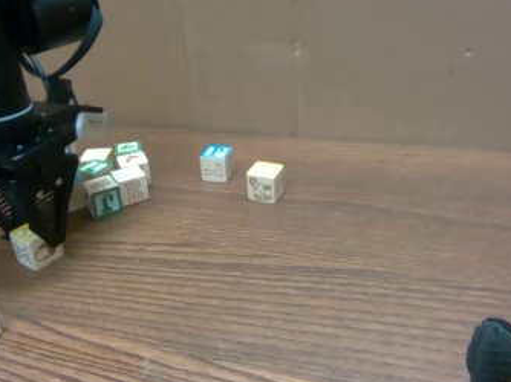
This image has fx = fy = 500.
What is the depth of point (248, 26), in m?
0.613
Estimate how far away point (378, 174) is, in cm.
53.8
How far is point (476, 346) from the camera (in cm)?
9.4
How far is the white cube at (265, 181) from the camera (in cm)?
50.0
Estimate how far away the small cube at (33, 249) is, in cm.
42.2
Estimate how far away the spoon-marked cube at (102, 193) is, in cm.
50.0
